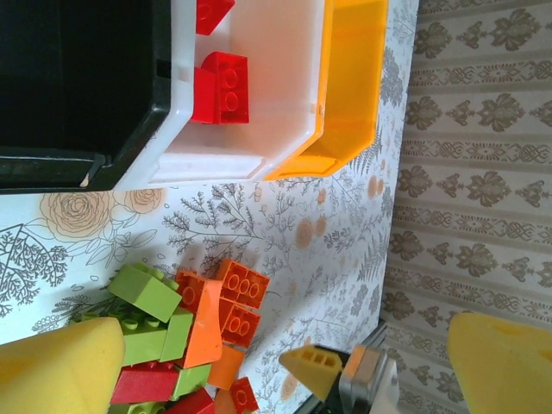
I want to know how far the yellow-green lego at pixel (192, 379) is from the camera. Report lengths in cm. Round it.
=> 24 cm.
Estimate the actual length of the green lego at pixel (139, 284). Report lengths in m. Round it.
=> 0.04 m.
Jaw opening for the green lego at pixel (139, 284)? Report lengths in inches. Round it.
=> 1 in.
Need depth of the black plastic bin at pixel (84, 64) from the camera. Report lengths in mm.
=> 157 mm.
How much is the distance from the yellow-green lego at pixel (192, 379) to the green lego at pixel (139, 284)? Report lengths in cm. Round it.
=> 9 cm.
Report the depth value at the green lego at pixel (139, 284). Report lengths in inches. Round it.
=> 8 in.
